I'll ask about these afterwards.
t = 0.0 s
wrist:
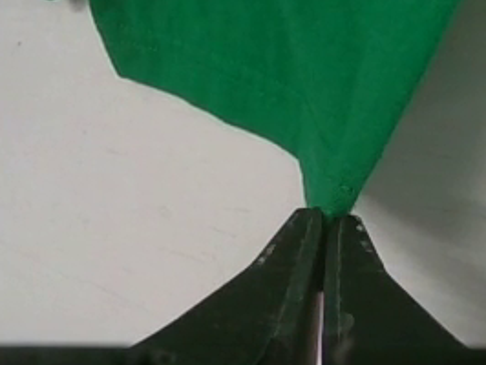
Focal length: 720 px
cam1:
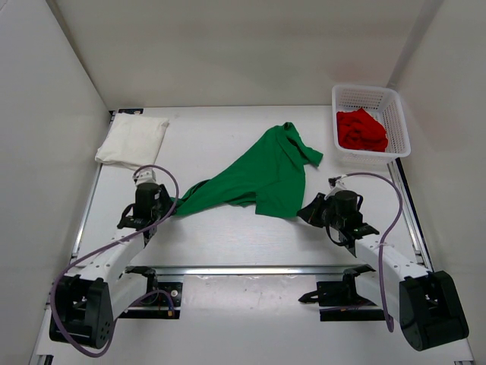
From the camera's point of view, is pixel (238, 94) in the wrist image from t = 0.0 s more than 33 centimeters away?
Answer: Nope.
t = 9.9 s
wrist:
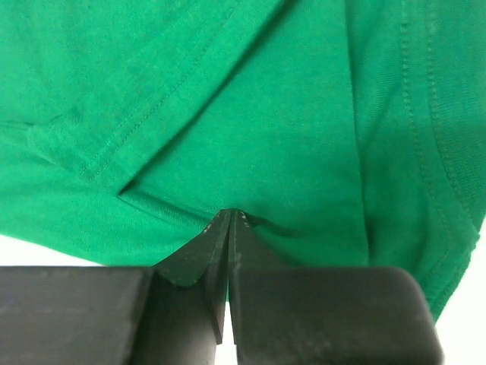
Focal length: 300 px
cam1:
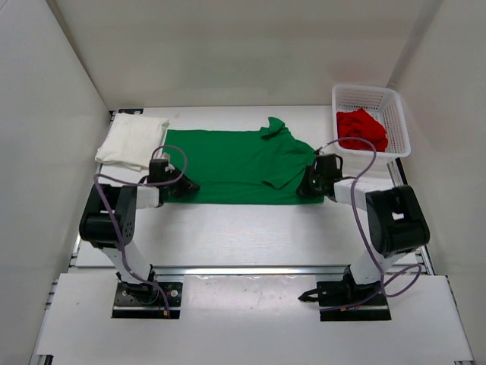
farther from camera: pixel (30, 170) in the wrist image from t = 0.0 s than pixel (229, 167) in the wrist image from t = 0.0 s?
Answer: Yep.
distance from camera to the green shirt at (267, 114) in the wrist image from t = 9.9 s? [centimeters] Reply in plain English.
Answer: Depth: 12.8 centimeters.
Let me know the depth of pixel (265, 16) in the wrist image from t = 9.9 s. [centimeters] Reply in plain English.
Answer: About 11.3 centimeters from the camera.
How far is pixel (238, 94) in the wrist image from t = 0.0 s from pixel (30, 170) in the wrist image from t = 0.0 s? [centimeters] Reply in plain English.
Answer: About 14.7 centimeters.
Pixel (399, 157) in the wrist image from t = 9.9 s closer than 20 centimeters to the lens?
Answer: Yep.
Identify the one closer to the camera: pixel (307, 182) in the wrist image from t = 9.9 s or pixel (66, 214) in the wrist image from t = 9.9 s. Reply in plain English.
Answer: The closer one is pixel (307, 182) in the wrist image from t = 9.9 s.
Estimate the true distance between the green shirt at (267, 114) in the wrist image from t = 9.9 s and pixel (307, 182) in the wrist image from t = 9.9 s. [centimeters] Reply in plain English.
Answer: Looks like 3.4 centimeters.
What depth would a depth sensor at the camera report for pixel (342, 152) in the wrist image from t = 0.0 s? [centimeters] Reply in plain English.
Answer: Depth: 16.9 centimeters.
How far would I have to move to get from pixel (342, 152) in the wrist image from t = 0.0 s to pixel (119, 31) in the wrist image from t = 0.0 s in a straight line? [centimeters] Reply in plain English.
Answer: I get 12.2 centimeters.
